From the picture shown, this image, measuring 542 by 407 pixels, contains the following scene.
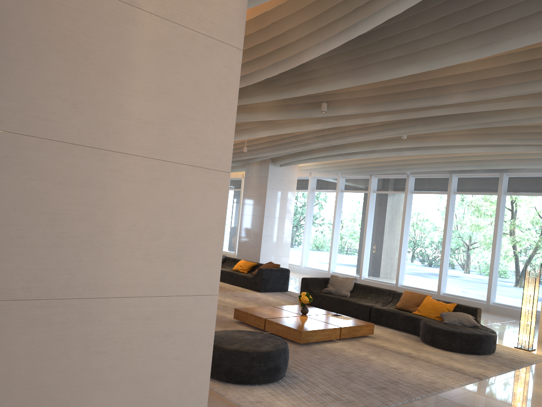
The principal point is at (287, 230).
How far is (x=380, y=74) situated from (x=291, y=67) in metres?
1.09

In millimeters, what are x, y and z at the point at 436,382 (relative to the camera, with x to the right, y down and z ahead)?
(1724, 1752, 5426)

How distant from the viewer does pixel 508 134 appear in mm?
8346

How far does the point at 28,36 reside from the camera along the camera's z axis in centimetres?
175

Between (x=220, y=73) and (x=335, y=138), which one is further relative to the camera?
(x=335, y=138)

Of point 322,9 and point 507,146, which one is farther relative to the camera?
point 507,146

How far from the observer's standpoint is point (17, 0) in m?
1.72

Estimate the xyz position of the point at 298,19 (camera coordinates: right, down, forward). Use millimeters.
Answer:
(121, -2208, 4924)

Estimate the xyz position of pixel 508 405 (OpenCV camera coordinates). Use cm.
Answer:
(232, 183, 492)

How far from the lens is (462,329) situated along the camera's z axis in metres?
7.22

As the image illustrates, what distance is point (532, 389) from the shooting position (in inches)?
219

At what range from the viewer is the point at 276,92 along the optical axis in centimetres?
695

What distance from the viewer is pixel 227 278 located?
12051mm

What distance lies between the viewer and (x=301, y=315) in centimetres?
760

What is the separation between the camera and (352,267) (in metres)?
15.5

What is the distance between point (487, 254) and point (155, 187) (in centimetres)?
1160

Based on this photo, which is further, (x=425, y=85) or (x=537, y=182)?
(x=537, y=182)

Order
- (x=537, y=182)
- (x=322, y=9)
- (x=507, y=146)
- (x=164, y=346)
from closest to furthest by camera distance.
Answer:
(x=164, y=346) < (x=322, y=9) < (x=507, y=146) < (x=537, y=182)

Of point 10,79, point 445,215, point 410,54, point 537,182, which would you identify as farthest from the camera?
point 445,215

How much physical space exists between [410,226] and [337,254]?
9.82ft

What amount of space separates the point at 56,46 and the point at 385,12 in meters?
3.12

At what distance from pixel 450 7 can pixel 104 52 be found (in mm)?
3759

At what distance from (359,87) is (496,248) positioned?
6917 millimetres
